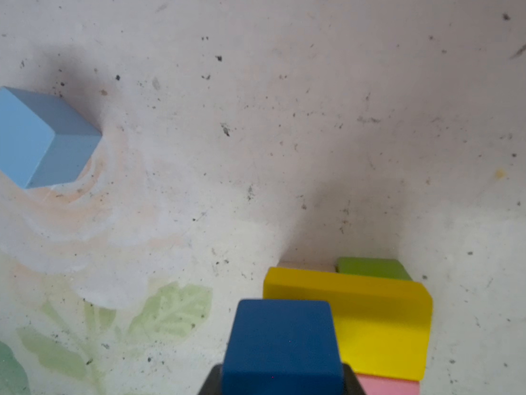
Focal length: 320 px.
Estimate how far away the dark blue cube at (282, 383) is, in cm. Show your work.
True span ≈ 2.9 cm
Edge pixels: (222, 383), (342, 383)
Span in the image = 342 - 222 = 120 px
Distance from the camera = focal length * true span / span in the image = 320 * 2.9 / 120 = 7.7 cm
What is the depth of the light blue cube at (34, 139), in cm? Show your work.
True span ≈ 4.1 cm
Edge pixels: (11, 179), (59, 97)
Span in the image = sqrt((59 - 11)^2 + (179 - 97)^2) = 95 px
Distance from the camera = focal length * true span / span in the image = 320 * 4.1 / 95 = 13.8 cm
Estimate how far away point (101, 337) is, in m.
0.179
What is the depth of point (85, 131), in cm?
15.2
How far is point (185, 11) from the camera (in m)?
0.148
